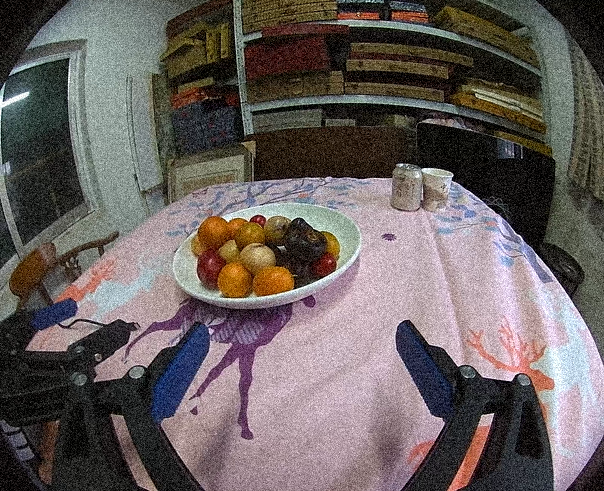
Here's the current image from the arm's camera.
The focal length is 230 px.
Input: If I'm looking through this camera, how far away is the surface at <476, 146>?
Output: roughly 80.4 centimeters
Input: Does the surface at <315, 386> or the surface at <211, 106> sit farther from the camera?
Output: the surface at <211, 106>
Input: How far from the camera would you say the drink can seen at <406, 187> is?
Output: roughly 41.4 centimeters
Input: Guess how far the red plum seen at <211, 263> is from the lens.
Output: roughly 25.2 centimeters
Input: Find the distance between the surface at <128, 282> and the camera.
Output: roughly 29.1 centimeters
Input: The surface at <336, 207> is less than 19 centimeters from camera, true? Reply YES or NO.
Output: NO
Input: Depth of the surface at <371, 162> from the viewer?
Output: roughly 108.6 centimeters
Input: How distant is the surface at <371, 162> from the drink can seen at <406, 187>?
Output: roughly 77.3 centimeters
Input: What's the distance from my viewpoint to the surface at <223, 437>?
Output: roughly 12.8 centimeters
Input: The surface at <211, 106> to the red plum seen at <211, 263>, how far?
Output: roughly 153.6 centimeters
